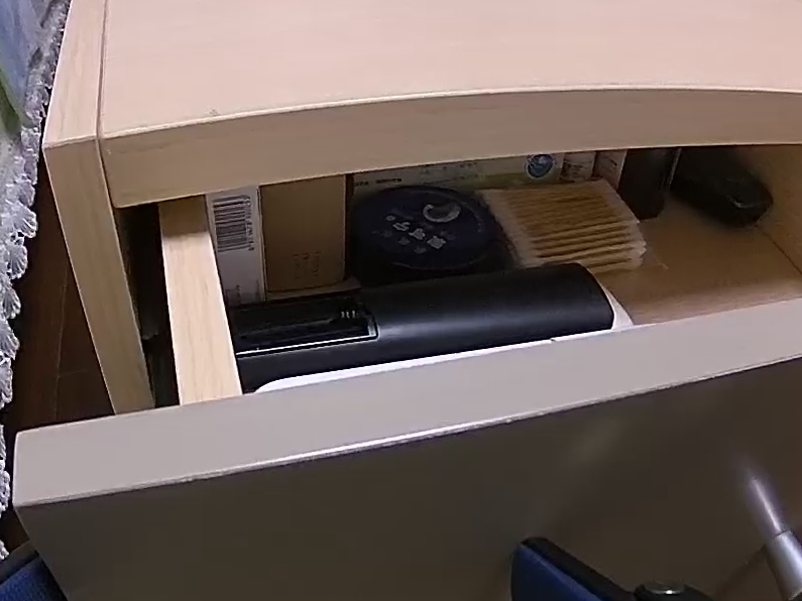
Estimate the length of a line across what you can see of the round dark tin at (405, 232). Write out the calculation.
Real span ~ 6.8 cm
Endpoints: (348, 239), (498, 222)
Span in pixels = sqrt((498 - 348)**2 + (239 - 222)**2) = 151 px
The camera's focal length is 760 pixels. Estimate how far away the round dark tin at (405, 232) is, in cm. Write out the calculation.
Depth = focal length * real span / span in pixels = 760 * 6.8 / 151 = 34.2 cm
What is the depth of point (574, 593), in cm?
11.2
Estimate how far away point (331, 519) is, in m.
0.118
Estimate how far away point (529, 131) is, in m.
0.214
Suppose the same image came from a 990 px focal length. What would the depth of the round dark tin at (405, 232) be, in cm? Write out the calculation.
Depth = focal length * real span / span in pixels = 990 * 6.8 / 151 = 44.6 cm
